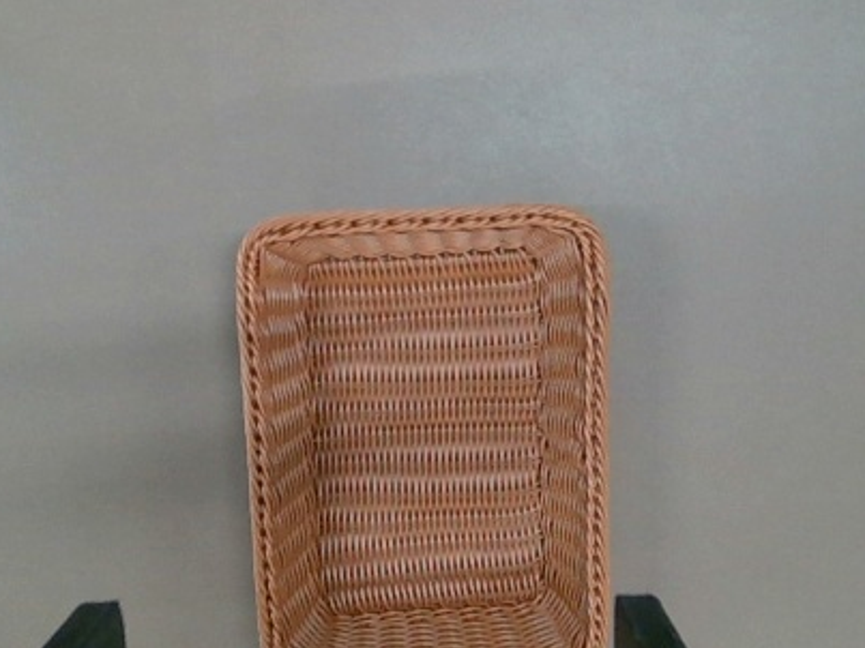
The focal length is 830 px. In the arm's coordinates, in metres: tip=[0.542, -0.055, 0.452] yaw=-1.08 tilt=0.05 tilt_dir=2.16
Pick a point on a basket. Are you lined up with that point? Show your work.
Basket: at (423, 348)
Going straight down, the gripper lands at: (435, 318)
Error right in the image ≈ -0.008 m
Error up in the image ≈ -0.022 m
Image right, in the arm's axes = (cos(yaw), sin(yaw)) = (cos(-1.08), sin(-1.08)) = (0.471, -0.882)
Image up, in the arm's axes = (-sin(yaw), cos(yaw)) = (0.882, 0.471)
Move = error right × image right + error up × image up = -0.008 × (0.471, -0.882) + (-0.022) × (0.882, 0.471) = (-0.023, -0.003) m
Goal = tip + move = (0.542, -0.055) + (-0.023, -0.003) = (0.519, -0.058) m
Length of the move = √((-0.023)² + (-0.003)²) = 0.023 m
Lined up (within 0.02 m)? 0.023 ≥ 0.02, so no
